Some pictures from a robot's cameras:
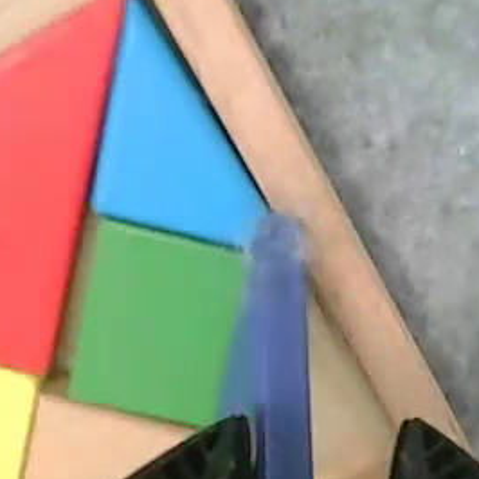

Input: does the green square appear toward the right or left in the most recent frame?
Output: left
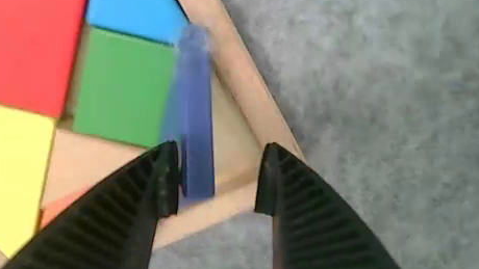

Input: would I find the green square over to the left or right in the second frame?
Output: left
